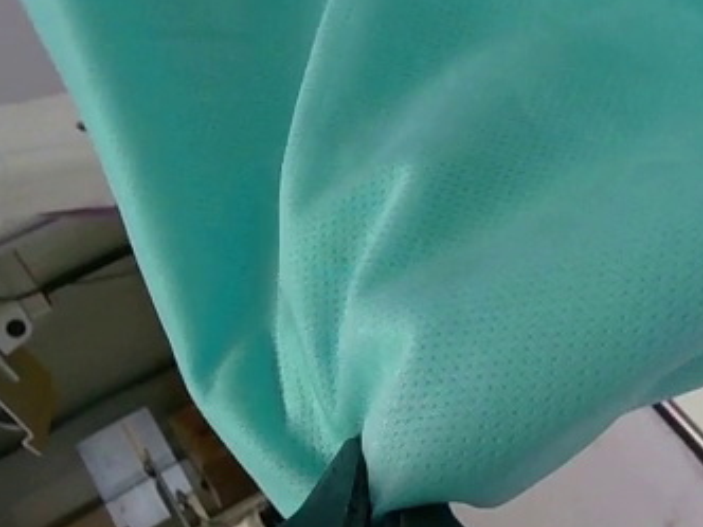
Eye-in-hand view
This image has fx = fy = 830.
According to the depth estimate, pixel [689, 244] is 11.0 cm from the camera.
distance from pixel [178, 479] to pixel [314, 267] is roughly 394.1 cm
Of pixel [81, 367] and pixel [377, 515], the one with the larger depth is pixel [81, 367].
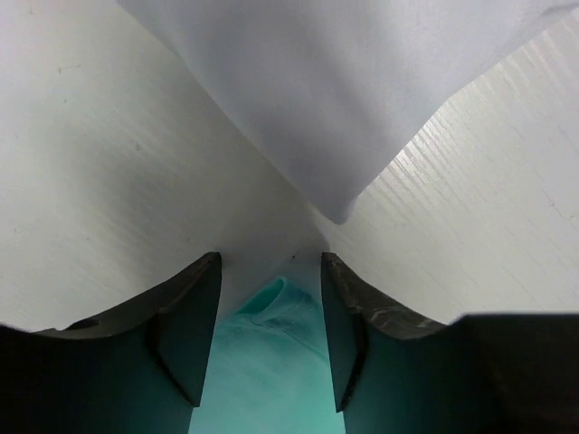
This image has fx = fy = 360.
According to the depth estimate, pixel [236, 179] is 13.6 cm from the camera.
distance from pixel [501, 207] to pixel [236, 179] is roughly 10.8 cm
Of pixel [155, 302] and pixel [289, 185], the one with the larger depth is pixel [289, 185].
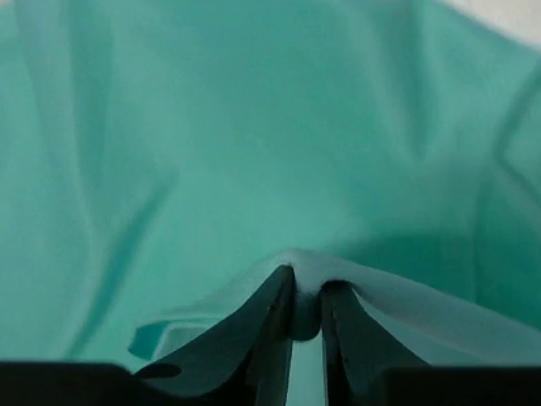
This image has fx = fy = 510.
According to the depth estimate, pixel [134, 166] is 27.4 cm from the camera.
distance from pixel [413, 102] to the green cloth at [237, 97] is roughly 8.4 cm
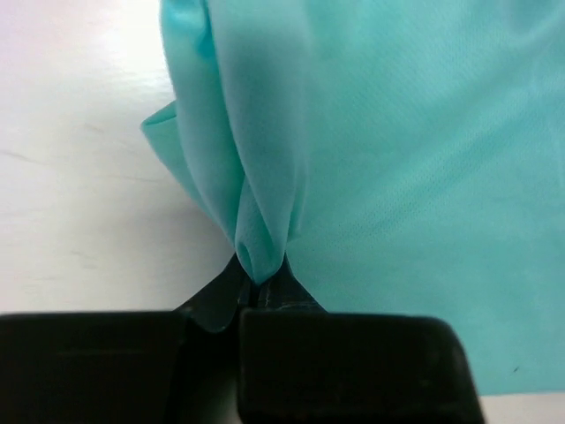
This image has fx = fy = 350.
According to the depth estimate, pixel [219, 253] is 17.8 cm from the camera.
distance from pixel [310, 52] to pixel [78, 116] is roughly 10.3 cm
